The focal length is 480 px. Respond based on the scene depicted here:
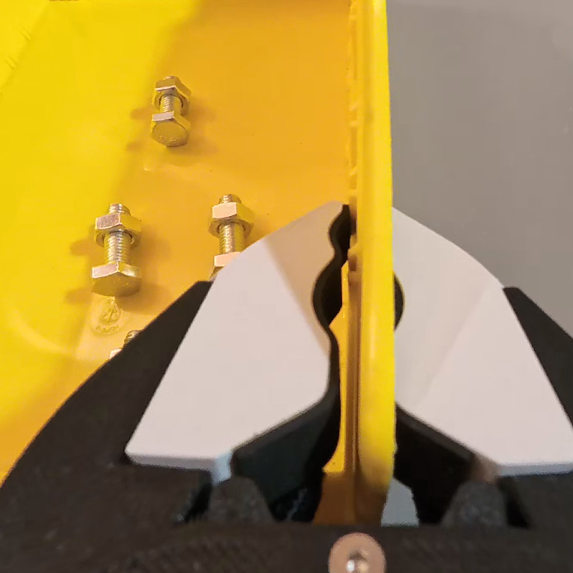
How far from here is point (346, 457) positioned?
11.2 cm

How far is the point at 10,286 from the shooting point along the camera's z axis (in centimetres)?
21.4

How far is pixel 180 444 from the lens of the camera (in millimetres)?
72

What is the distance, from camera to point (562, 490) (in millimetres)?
60

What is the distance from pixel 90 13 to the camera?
28.5 centimetres

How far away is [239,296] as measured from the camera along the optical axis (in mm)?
96

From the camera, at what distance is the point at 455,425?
69mm

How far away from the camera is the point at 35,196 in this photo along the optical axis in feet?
0.761

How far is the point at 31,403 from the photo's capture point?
0.192 metres

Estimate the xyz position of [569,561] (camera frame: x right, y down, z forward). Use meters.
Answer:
(0.031, 0.029, 0.051)
